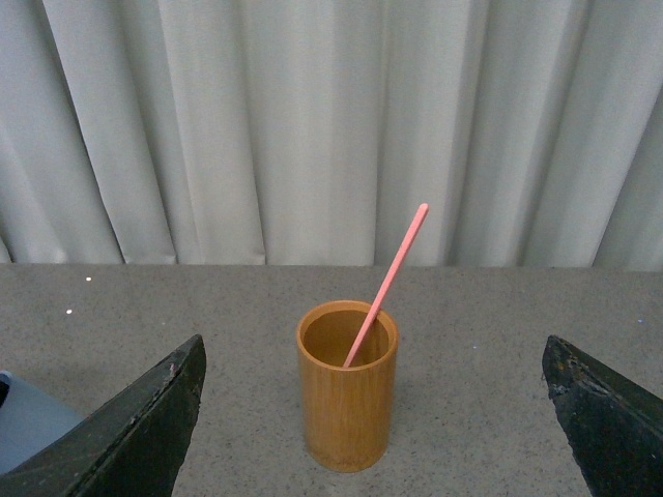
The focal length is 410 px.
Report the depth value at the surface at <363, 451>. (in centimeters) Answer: About 34.4cm
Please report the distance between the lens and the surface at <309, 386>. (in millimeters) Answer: About 318mm
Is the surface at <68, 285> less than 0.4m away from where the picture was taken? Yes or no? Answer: No
